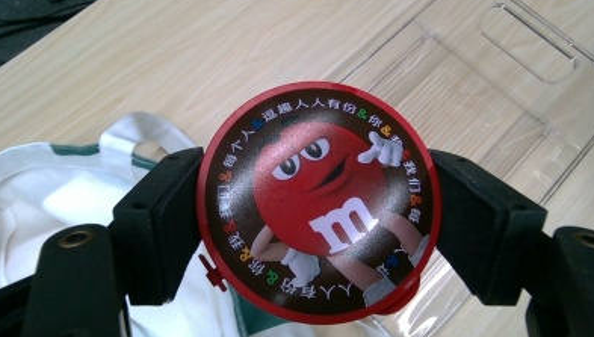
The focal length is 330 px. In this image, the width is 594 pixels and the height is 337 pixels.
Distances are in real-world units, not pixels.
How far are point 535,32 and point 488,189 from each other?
37.5 centimetres

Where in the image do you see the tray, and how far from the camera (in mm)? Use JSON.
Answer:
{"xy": [501, 86], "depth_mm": 331}

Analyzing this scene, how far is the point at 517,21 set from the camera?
13.87 inches

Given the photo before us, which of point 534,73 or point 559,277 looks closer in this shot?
point 559,277

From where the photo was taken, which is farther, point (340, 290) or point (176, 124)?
point (176, 124)

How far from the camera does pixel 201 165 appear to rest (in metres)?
0.082

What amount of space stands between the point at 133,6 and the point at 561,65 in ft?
1.485

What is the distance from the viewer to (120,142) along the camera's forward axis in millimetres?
222

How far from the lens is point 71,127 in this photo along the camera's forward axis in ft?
1.024

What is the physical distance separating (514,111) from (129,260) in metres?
0.365

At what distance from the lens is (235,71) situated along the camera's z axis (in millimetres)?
330

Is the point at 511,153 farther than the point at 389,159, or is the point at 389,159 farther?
the point at 511,153

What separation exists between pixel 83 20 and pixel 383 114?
0.387 meters

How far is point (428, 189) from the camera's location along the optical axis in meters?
0.082

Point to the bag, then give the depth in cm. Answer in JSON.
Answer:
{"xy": [40, 200], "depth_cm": 25.0}

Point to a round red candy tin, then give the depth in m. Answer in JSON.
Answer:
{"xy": [319, 200], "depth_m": 0.079}

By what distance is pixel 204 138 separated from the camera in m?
0.311

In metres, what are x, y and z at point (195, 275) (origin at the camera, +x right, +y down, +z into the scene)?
(-0.079, 0.083, 0.252)

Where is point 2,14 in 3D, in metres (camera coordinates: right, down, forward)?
(-1.015, -0.531, 1.113)

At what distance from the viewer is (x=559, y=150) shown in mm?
315
